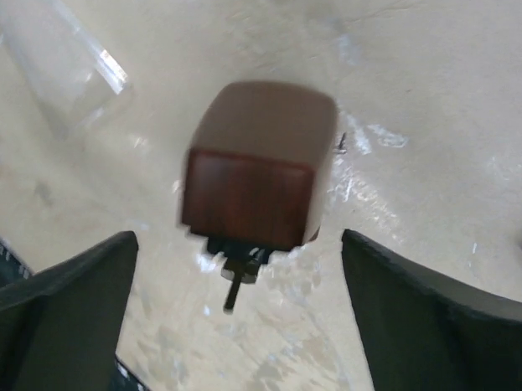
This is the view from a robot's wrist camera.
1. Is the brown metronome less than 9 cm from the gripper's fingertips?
Yes.
